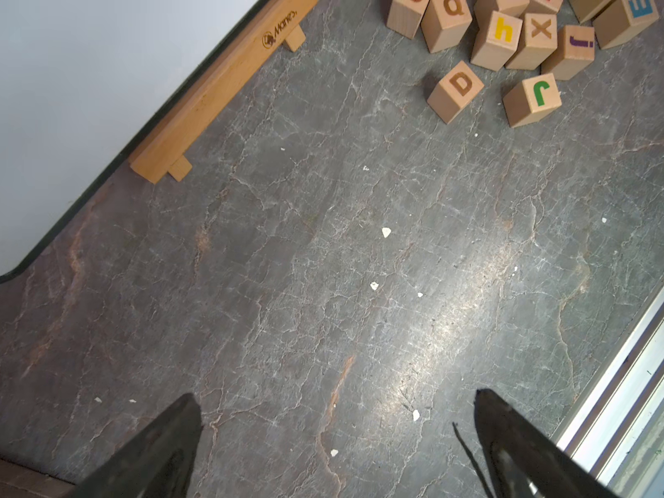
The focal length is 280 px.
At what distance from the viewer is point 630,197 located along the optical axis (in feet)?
0.888

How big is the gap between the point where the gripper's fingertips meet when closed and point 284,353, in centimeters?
16.9

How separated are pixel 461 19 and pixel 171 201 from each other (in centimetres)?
30.0

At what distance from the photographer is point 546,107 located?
24.2cm

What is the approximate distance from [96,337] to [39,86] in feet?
0.614

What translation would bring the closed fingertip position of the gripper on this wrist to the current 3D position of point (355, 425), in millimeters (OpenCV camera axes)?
(20, 99, 157)

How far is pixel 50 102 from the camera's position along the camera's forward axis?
16.6 centimetres

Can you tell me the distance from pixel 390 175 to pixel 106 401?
0.316 m

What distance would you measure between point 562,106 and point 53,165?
0.426 m

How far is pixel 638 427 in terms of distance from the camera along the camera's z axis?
0.847 feet

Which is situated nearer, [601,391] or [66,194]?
[66,194]

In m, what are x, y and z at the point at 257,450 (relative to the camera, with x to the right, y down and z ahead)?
(-0.065, 0.167, 0.249)

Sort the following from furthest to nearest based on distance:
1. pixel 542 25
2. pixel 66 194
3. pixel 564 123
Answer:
1. pixel 564 123
2. pixel 542 25
3. pixel 66 194

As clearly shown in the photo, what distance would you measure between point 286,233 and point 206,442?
185 mm

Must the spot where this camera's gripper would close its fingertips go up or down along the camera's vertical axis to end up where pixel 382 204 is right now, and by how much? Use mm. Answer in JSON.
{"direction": "up", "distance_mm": 89}

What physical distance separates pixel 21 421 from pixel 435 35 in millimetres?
483

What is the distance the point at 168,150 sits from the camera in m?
0.206

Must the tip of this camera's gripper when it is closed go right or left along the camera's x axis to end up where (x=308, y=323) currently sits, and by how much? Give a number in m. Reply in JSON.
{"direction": "left", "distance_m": 0.024}

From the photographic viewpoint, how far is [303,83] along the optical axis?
26.6 cm

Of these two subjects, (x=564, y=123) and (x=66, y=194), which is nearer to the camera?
(x=66, y=194)

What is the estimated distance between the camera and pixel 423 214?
26.4 cm

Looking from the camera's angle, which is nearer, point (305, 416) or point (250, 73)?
point (250, 73)

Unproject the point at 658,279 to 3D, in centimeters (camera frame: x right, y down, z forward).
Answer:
(32.0, 2.8, 26.7)

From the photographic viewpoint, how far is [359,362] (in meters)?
0.255

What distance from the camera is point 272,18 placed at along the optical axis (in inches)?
8.19

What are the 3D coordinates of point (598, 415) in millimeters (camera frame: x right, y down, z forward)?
(251, 147, 259)

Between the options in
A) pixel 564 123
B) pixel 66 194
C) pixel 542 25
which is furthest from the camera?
pixel 564 123
